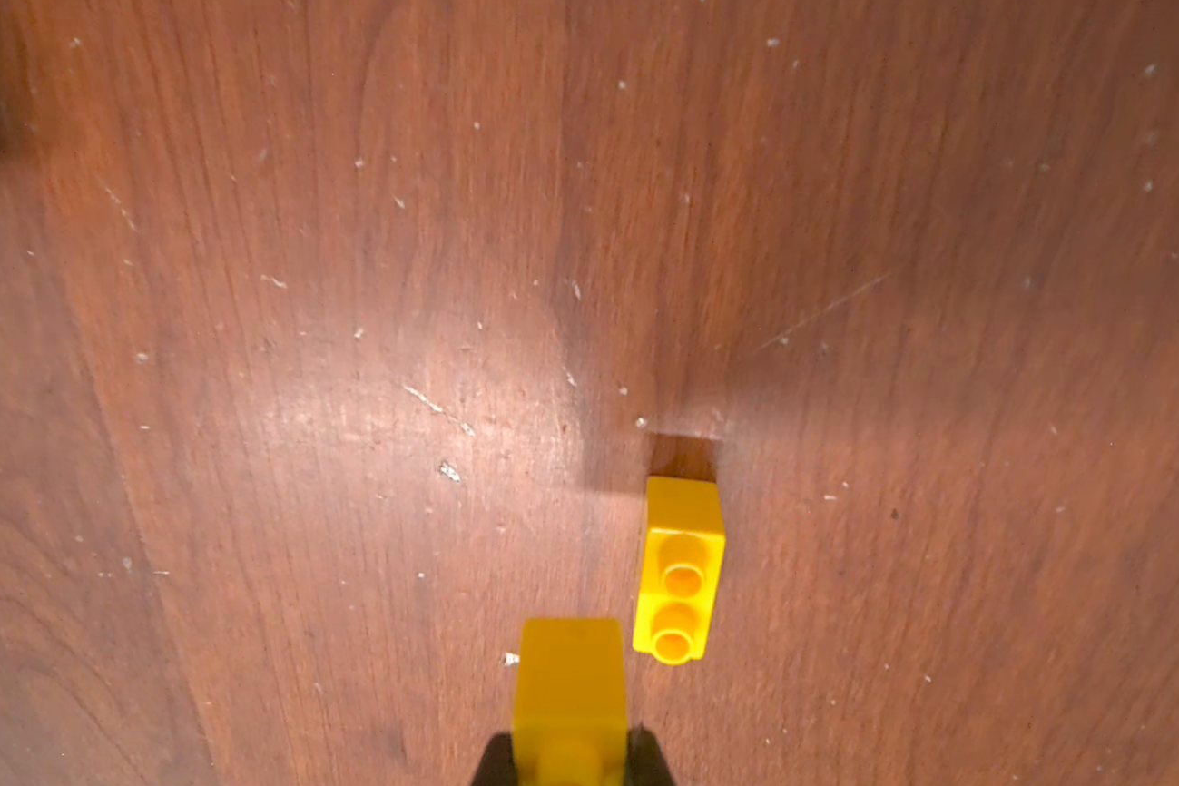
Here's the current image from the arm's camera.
### Tell me if the small yellow lego brick near (683, 514) would slide into a 2.9 centimetres opening without touching the sides. Answer yes or no.
yes

